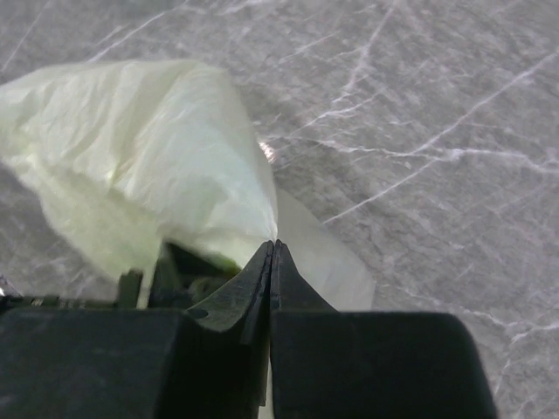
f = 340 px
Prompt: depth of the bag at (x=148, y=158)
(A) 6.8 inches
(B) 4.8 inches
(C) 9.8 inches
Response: C

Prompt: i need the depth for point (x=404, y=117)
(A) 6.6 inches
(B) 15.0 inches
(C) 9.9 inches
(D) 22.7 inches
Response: B

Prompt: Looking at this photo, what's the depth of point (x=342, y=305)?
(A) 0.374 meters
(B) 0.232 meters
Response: A

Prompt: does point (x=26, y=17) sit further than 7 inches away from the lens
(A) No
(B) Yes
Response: B

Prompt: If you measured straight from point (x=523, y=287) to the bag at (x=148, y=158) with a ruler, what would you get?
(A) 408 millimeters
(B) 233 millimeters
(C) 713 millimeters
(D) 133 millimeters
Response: A

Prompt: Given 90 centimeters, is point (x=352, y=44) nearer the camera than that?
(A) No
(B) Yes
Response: B

